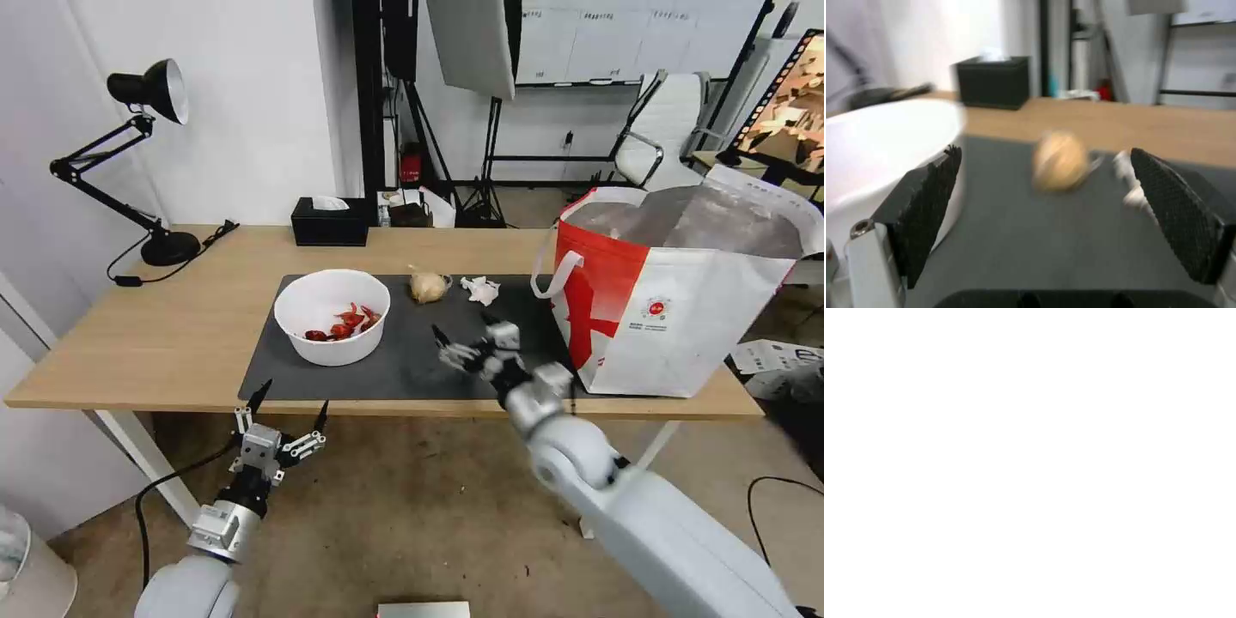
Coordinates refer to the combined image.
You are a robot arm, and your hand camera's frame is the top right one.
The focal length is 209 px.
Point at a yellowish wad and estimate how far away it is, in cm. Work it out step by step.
Location: (1060, 161)
Opposite edges: (1033, 161), (1090, 161)
Size in the image = 1090 - 1033 = 57 px
Actual size: about 8.5 cm
Depth = focal length * actual size / size in the image = 209 * 8.5 / 57 = 31.2 cm
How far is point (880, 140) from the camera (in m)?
0.331
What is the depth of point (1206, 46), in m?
2.232
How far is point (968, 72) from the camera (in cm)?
59.6
